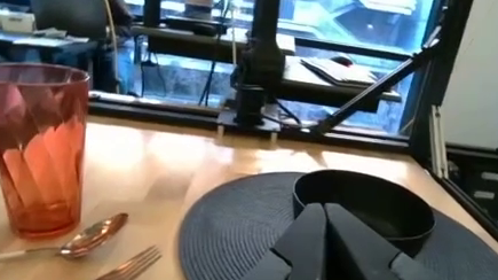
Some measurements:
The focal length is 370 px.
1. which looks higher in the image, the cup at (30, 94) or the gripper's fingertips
The cup at (30, 94) is higher in the image.
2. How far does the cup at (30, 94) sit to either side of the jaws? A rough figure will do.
For the fingers to line up with the cup at (30, 94), the hand should shift 22 cm to the left.
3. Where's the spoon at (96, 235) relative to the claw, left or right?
To line up with the spoon at (96, 235), the gripper must shift left.
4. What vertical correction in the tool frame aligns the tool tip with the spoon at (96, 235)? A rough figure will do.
The TCP, moving up or down in the tool frame to center on the spoon at (96, 235), needs to go 14 cm down.
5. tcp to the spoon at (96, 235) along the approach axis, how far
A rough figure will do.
Along the gripper's pointing direction, the spoon at (96, 235) lies ahead of the fingertips by 21 cm.
